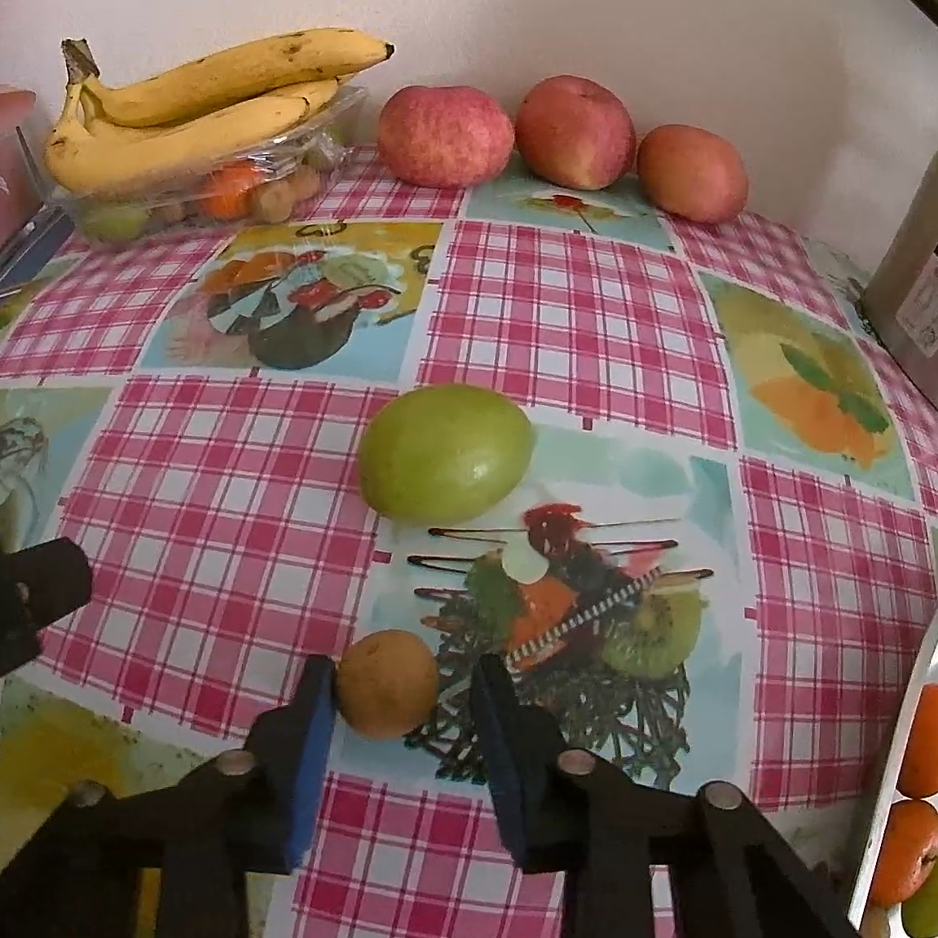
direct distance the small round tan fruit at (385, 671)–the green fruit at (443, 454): 0.05 metres.
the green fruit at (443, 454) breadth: 0.05 metres.
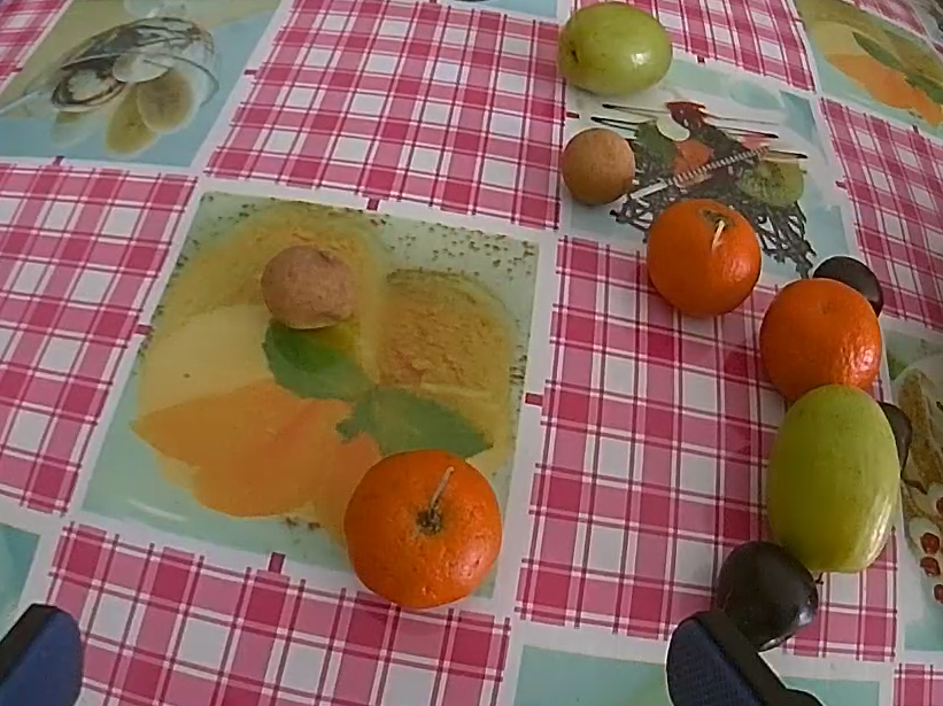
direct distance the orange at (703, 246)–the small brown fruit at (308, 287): 0.12 metres.
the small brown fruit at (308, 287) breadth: 0.03 metres.
